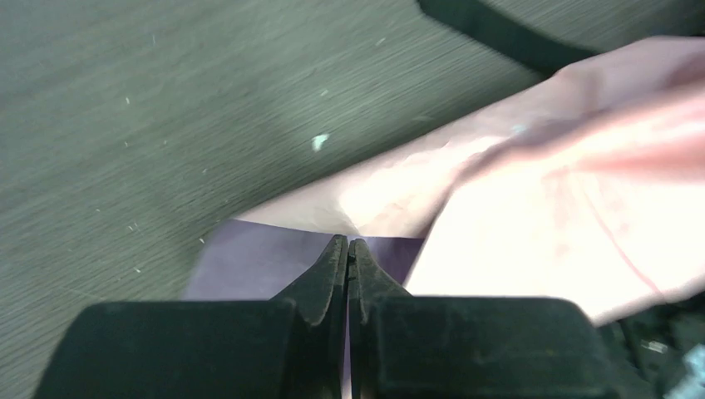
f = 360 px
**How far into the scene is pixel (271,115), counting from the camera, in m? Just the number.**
0.19

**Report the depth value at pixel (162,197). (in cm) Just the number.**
18

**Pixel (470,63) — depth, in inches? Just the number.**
9

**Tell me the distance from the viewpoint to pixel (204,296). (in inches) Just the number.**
7

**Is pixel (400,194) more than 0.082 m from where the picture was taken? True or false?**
True

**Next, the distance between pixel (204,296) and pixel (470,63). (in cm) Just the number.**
20

